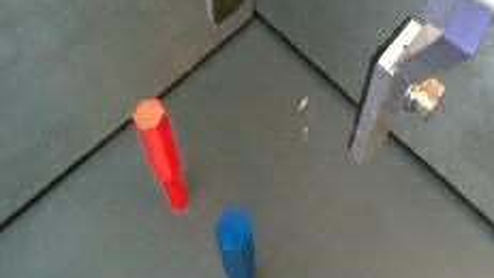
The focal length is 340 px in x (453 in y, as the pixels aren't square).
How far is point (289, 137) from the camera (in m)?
0.358
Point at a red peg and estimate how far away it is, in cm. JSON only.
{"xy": [150, 118], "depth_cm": 24.1}
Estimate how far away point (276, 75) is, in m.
0.399
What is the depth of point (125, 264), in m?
0.295
